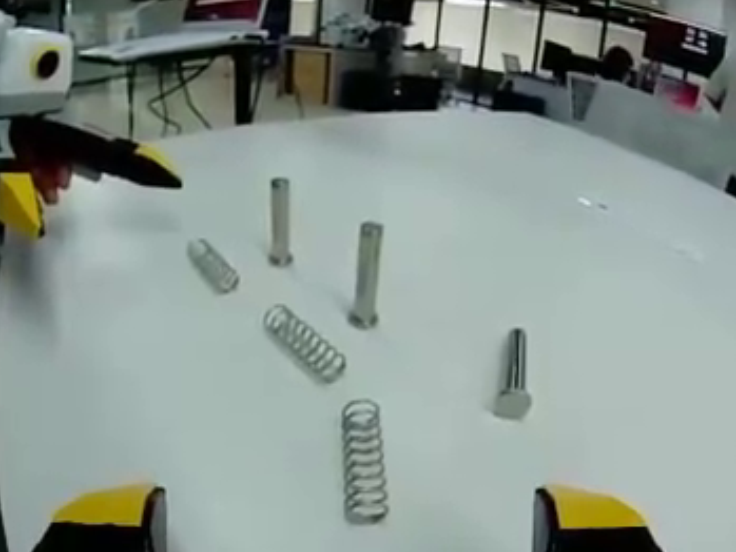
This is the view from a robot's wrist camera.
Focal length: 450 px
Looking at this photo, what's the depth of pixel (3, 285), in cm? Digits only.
24.8

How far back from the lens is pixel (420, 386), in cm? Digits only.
20.8

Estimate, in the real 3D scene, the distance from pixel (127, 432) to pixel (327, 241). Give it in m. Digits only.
0.211

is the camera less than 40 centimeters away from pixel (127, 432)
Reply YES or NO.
YES

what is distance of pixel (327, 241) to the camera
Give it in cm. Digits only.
33.7

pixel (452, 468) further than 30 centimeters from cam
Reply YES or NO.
NO

